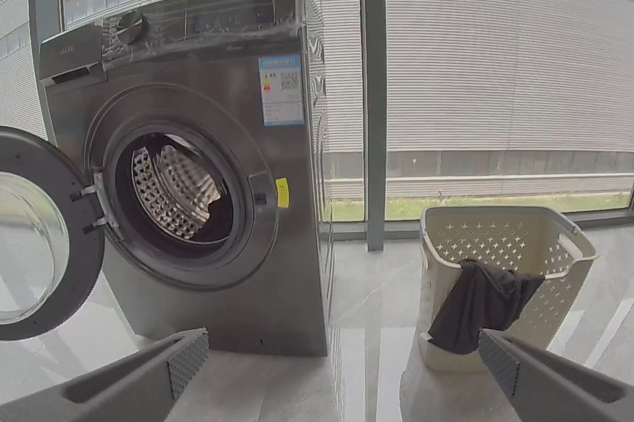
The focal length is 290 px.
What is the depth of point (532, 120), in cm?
107.6
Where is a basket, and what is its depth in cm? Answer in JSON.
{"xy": [513, 238], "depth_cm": 73.1}
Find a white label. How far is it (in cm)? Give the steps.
Location: (280, 73)
Edge pixels: (279, 56), (283, 125)
Size in the image = sqrt((283 - 279)^2 + (125 - 56)^2) = 69 px
True size: about 11.1 cm
Distance = focal length * true size / size in the image = 290 * 11.1 / 69 = 46.7 cm
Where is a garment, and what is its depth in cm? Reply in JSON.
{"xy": [487, 295], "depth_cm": 47.9}
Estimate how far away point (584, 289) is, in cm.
82.1
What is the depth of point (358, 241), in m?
1.253
